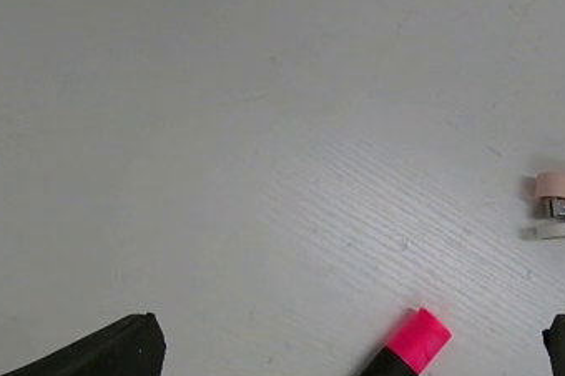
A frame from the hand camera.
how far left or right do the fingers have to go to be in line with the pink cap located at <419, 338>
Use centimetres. 2.9 centimetres to the right
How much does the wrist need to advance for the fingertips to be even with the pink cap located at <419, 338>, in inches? 4.7 inches
